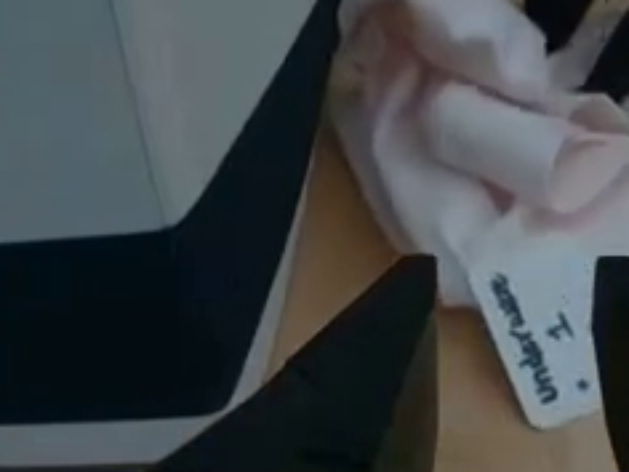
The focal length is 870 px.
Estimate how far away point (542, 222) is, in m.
0.280
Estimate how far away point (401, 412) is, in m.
0.072
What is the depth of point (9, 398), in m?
0.212
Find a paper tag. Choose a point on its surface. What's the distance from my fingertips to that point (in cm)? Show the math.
Where the fingertips would meet: at (521, 298), depth ~ 11.0 cm
Paper tag: at (542, 337), depth ~ 25.5 cm
Forward = object depth - fingertip depth = 25.5 - 11.0 = 14.5 cm
Right of the fingertips ~ 2.0 cm
Down from the fingertips ~ 3.7 cm
Straight-line distance = sqrt(forward**2 + right**2 + down**2) = sqrt(14.5**2 + 2.0**2 + 3.7**2) = 15.1 cm
